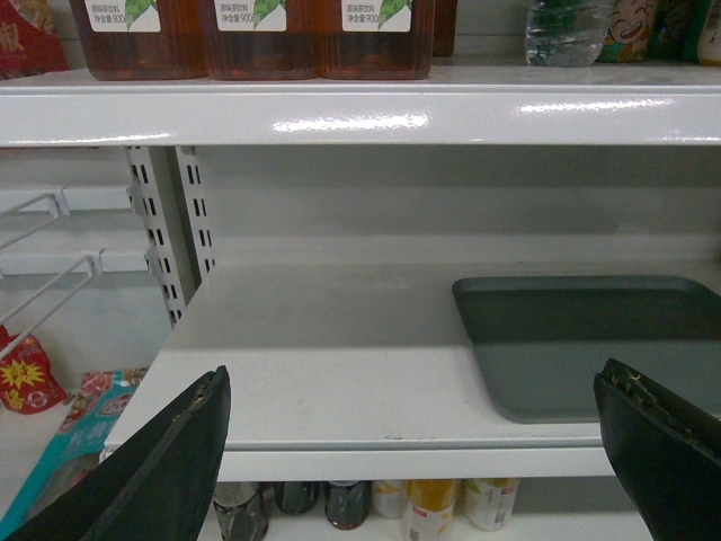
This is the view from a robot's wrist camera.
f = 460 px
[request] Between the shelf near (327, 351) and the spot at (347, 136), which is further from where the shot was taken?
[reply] shelf near (327, 351)
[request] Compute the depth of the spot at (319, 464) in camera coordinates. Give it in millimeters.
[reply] 409
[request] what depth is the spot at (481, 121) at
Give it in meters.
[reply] 0.264
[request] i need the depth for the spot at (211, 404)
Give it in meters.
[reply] 0.090
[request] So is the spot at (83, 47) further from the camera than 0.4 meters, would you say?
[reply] no
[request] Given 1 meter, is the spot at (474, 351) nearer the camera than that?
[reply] yes
